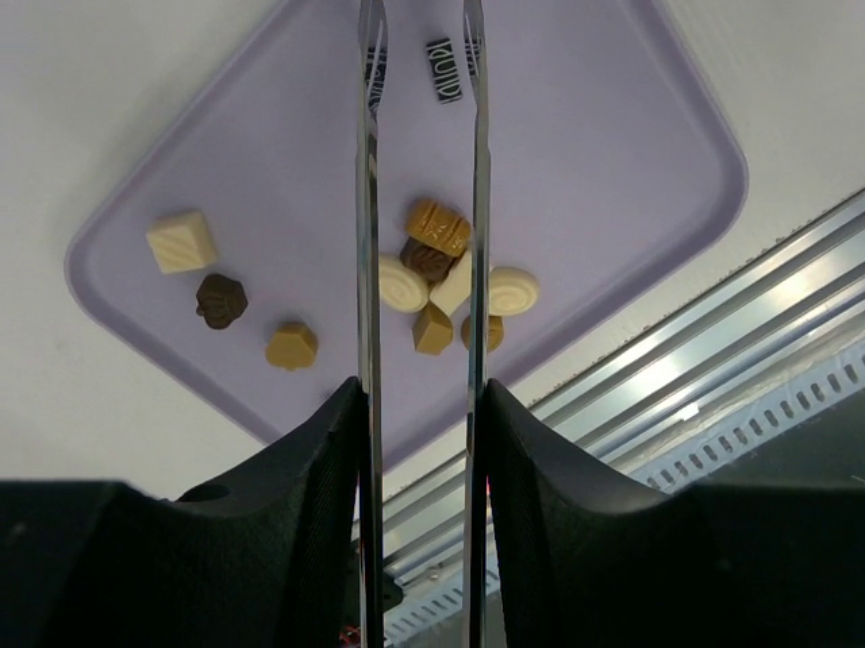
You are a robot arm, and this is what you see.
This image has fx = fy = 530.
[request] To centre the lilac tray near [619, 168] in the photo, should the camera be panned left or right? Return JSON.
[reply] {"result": "right"}
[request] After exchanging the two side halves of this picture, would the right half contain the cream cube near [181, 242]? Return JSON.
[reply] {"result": "yes"}
